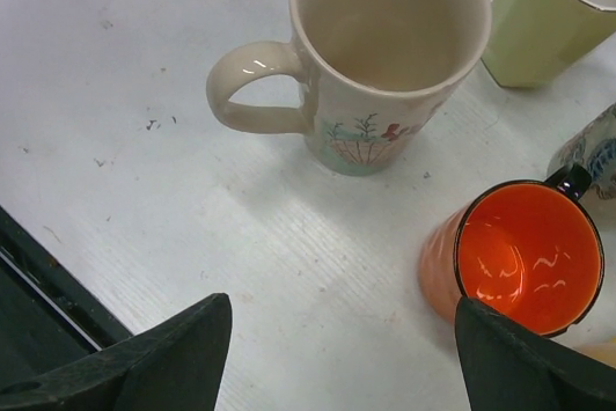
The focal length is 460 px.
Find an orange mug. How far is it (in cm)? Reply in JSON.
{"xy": [520, 250], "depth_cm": 32.2}
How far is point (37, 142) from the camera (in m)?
0.308
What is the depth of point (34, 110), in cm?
31.0
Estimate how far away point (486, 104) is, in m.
0.352
